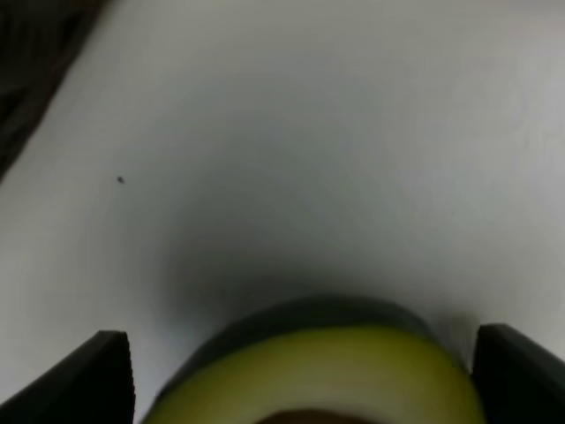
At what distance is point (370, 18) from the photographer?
0.125 m

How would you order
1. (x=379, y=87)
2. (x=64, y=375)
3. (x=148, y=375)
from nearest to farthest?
(x=64, y=375) → (x=379, y=87) → (x=148, y=375)

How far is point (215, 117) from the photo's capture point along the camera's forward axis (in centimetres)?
13.4

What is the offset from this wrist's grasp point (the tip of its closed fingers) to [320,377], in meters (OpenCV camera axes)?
(0.003, -0.001, -0.026)

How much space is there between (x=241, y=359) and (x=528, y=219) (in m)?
0.076

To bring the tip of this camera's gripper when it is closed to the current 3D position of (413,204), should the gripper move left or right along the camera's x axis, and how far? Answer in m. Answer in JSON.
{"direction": "right", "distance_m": 0.028}

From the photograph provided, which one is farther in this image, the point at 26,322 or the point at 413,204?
the point at 26,322

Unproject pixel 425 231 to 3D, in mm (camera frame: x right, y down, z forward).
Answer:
(34, 4, 132)

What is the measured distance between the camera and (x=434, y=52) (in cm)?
12.5

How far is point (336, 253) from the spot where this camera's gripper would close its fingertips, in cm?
2.6

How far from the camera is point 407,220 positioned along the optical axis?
0.133 meters

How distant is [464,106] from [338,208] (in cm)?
3.8

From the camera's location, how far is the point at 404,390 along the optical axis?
98 millimetres

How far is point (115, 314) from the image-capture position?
0.148 metres

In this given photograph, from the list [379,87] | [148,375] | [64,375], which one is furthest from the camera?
[148,375]

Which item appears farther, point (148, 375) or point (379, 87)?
point (148, 375)

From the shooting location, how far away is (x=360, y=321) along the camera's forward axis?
13.7 cm

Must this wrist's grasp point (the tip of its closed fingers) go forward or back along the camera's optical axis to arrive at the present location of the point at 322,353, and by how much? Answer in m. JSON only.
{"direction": "back", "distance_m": 0.024}

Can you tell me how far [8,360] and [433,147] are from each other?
13.2 centimetres

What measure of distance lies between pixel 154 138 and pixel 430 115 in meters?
0.069

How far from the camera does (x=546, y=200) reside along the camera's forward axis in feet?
0.418

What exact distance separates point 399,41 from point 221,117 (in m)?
0.046

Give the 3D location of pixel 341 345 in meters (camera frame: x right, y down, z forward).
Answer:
(0.010, 0.024, 0.100)

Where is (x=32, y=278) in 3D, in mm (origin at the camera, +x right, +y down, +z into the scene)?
(-70, 17, 149)

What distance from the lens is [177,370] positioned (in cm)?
14.9

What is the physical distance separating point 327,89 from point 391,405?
0.239 ft
